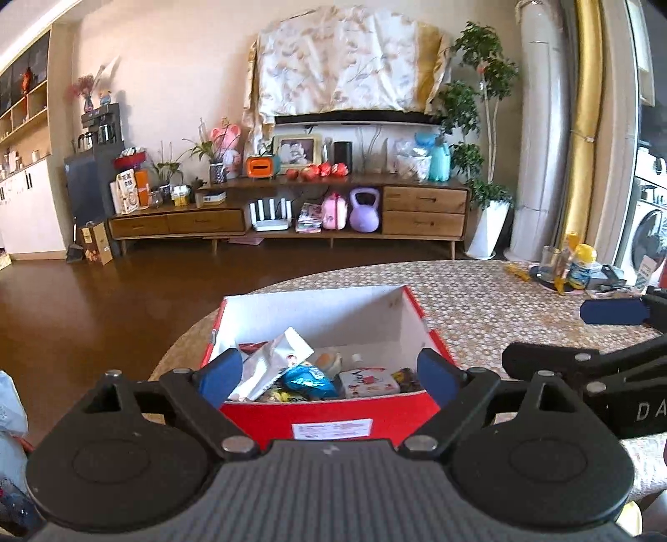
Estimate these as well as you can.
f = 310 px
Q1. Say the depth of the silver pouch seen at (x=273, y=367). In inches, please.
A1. 13.2

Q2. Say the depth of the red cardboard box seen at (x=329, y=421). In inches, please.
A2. 11.3

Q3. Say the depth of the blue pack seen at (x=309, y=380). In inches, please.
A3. 13.7

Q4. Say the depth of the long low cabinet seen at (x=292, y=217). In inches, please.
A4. 79.1

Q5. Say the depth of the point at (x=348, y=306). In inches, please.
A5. 18.7

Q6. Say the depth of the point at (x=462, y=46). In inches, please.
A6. 52.3

